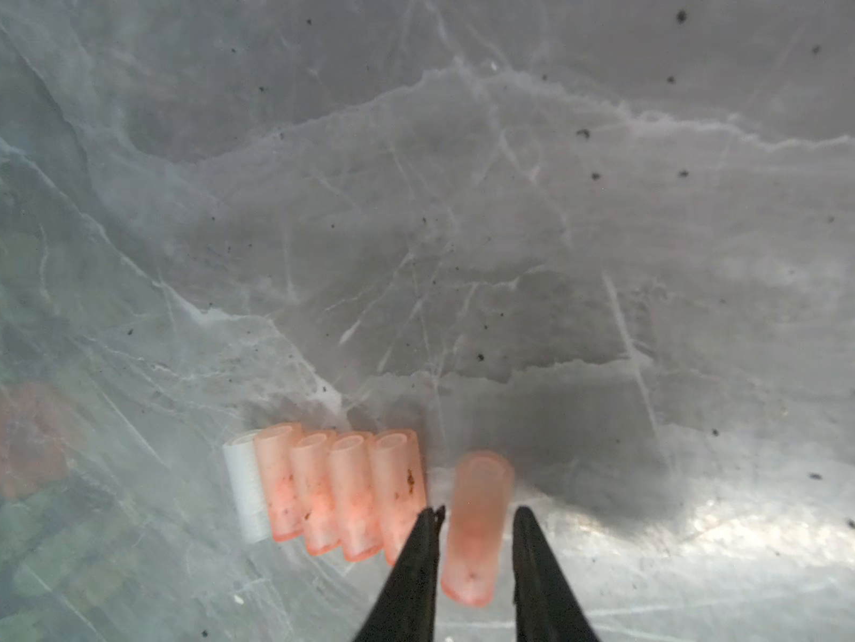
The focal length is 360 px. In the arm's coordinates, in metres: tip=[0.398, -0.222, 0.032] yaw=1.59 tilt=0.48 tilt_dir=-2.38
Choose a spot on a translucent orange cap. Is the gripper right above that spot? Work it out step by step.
Translucent orange cap: pixel (310, 453)
Where the gripper would land: (488, 503)
Gap right in the image ~ -0.061 m
Gap up in the image ~ 0.008 m
Image right, in the arm's axes = (cos(yaw), sin(yaw)) = (cos(1.59), sin(1.59)) = (-0.019, 1.000)
Image up, in the arm's axes = (-sin(yaw), cos(yaw)) = (-1.000, -0.019)
Move = gap right * image right + gap up * image up = -0.061 * (-0.019, 1.000) + 0.008 * (-1.000, -0.019) = (-0.007, -0.061) m
Target = tip + move = (0.398, -0.222) + (-0.007, -0.061) = (0.391, -0.283) m
Length of the move = sqrt((-0.007)**2 + (-0.061)**2) = 0.061 m
Lined up (within 0.02 m)? 0.061 >= 0.02, so no
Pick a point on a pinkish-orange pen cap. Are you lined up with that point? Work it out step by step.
Pinkish-orange pen cap: pixel (474, 551)
Where the gripper would land: (488, 503)
Gap right in the image ~ -0.003 m
Gap up in the image ~ -0.012 m
Image right, in the arm's axes = (cos(yaw), sin(yaw)) = (cos(1.59), sin(1.59)) = (-0.019, 1.000)
Image up, in the arm's axes = (-sin(yaw), cos(yaw)) = (-1.000, -0.019)
Move = gap right * image right + gap up * image up = -0.003 * (-0.019, 1.000) + (-0.012) * (-1.000, -0.019) = (0.012, -0.003) m
Target = tip + move = (0.398, -0.222) + (0.012, -0.003) = (0.410, -0.225) m
Length of the move = sqrt(0.012**2 + (-0.003)**2) = 0.012 m
Lined up (within 0.02 m)? 0.012 < 0.02, so yes
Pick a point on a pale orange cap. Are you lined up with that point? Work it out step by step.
Pale orange cap: pixel (349, 451)
Where the gripper would land: (488, 503)
Gap right in the image ~ -0.046 m
Gap up in the image ~ 0.010 m
Image right, in the arm's axes = (cos(yaw), sin(yaw)) = (cos(1.59), sin(1.59)) = (-0.019, 1.000)
Image up, in the arm's axes = (-sin(yaw), cos(yaw)) = (-1.000, -0.019)
Move = gap right * image right + gap up * image up = -0.046 * (-0.019, 1.000) + 0.010 * (-1.000, -0.019) = (-0.009, -0.046) m
Target = tip + move = (0.398, -0.222) + (-0.009, -0.046) = (0.389, -0.268) m
Length of the move = sqrt((-0.009)**2 + (-0.046)**2) = 0.047 m
Lined up (within 0.02 m)? 0.047 >= 0.02, so no
